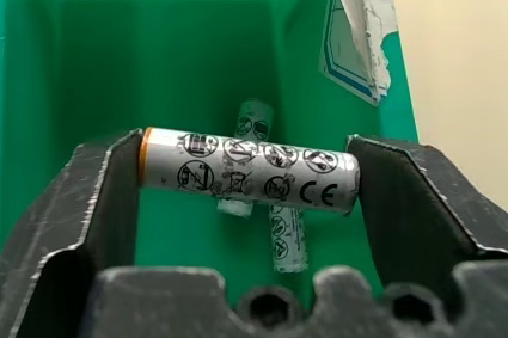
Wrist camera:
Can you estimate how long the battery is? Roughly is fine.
roughly 2 inches
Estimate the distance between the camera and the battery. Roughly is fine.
roughly 4 inches
